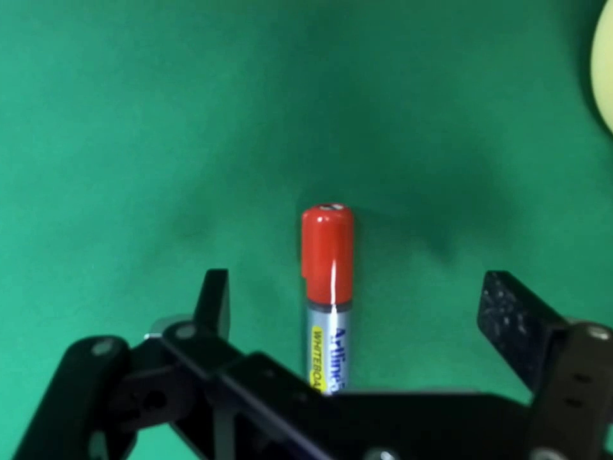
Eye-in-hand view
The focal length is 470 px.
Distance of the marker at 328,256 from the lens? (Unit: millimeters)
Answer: about 178 millimeters
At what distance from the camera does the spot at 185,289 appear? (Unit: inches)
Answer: about 7.5 inches
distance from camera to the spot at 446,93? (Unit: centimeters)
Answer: about 17.6 centimeters
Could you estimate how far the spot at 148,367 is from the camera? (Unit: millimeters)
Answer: about 107 millimeters
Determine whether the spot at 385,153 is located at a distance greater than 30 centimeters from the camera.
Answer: no
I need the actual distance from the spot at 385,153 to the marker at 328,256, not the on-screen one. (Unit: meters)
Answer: about 0.045 meters
